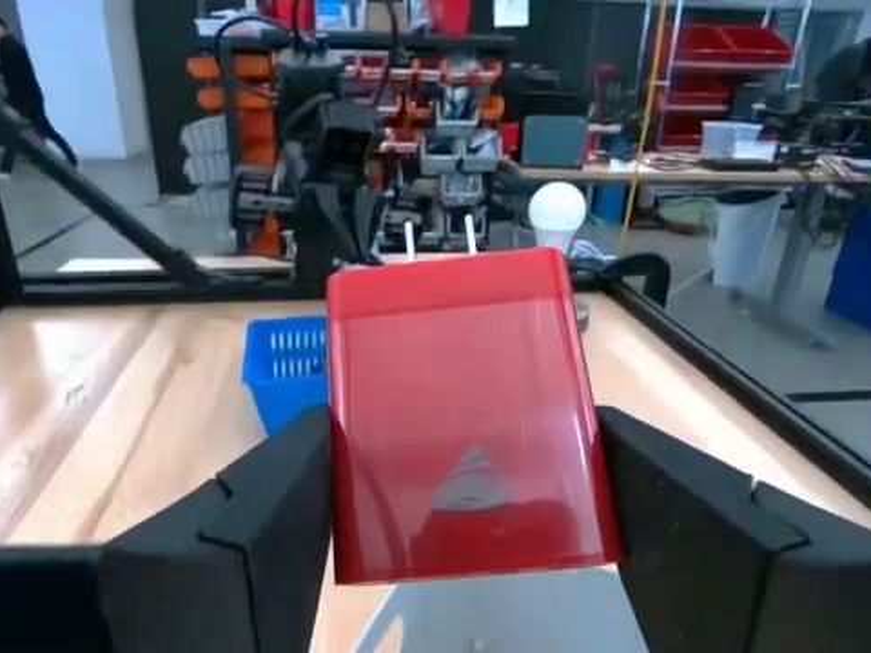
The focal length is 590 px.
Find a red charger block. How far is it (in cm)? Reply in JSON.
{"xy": [472, 497], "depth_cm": 9.6}
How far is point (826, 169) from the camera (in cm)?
232.6
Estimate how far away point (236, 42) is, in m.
2.213
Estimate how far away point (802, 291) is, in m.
3.125
